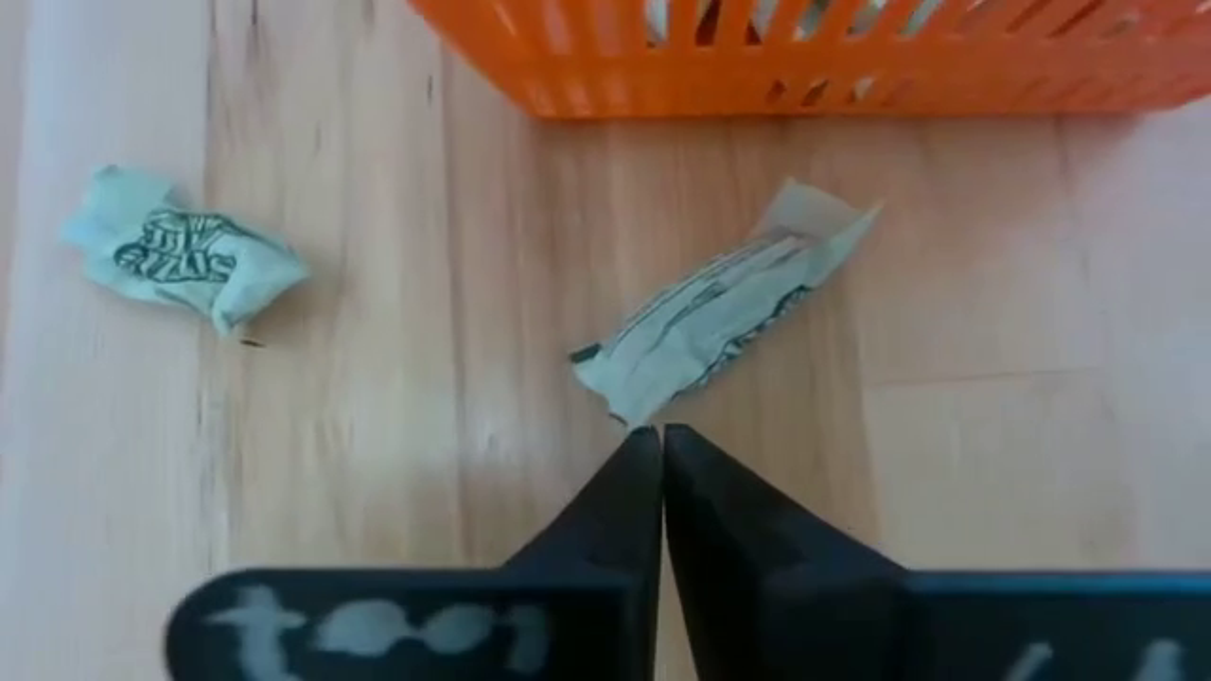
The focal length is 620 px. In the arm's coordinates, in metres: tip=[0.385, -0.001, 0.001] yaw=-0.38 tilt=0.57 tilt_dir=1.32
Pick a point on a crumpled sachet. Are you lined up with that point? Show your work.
Crumpled sachet: pixel (729, 324)
Going straight down, the gripper lands at: (666, 455)
Gap right in the image ≈ 0.012 m
Gap up in the image ≈ 0.024 m
Image right, in the arm's axes = (cos(yaw), sin(yaw)) = (cos(-0.38), sin(-0.38)) = (0.929, -0.371)
Image up, in the arm's axes = (-sin(yaw), cos(yaw)) = (0.371, 0.929)
Move = gap right * image right + gap up * image up = 0.012 * (0.929, -0.371) + 0.024 * (0.371, 0.929) = (0.020, 0.018) m
New position = tip + move = (0.385, -0.001) + (0.020, 0.018) = (0.405, 0.017) m
Length of the move = sqrt(0.020^2 + 0.018^2) = 0.027 m
Lined up (within 0.02 m)? 0.027 >= 0.02, so no
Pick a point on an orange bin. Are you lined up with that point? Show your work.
Orange bin: pixel (1136, 76)
Going straight down, the gripper lands at: (666, 455)
Gap right in the image ≈ 0.076 m
Gap up in the image ≈ 0.058 m
Image right, in the arm's axes = (cos(yaw), sin(yaw)) = (cos(-0.38), sin(-0.38)) = (0.929, -0.371)
Image up, in the arm's axes = (-sin(yaw), cos(yaw)) = (0.371, 0.929)
Move = gap right * image right + gap up * image up = 0.076 * (0.929, -0.371) + 0.058 * (0.371, 0.929) = (0.092, 0.026) m
New position = tip + move = (0.385, -0.001) + (0.092, 0.026) = (0.477, 0.025) m
Length of the move = sqrt(0.092^2 + 0.026^2) = 0.096 m
Lined up (within 0.02 m)? 0.096 >= 0.02, so no
